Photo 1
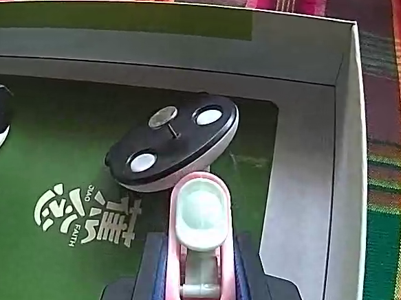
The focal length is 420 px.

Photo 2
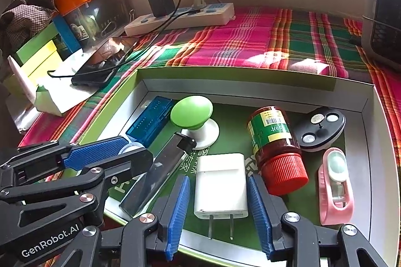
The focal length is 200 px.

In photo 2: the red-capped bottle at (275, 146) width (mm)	29
